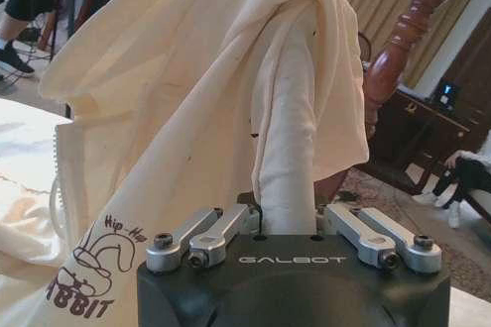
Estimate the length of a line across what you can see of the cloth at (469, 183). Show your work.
Physical size ≈ 46.8 cm
Edge pixels: (447, 205), (485, 169)
Apparent size = √((485 − 447)² + (205 − 169)²) = 52 px
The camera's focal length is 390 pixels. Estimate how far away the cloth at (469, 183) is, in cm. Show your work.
Distance from the camera = focal length × physical size ÷ apparent size = 390 × 46.8 ÷ 52 = 351.0 cm
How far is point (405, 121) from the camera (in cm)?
340.2
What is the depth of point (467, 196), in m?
3.49
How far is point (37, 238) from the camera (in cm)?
42.6
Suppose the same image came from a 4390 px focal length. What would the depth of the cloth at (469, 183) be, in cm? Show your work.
Distance from the camera = focal length × physical size ÷ apparent size = 4390 × 46.8 ÷ 52 = 3951.0 cm
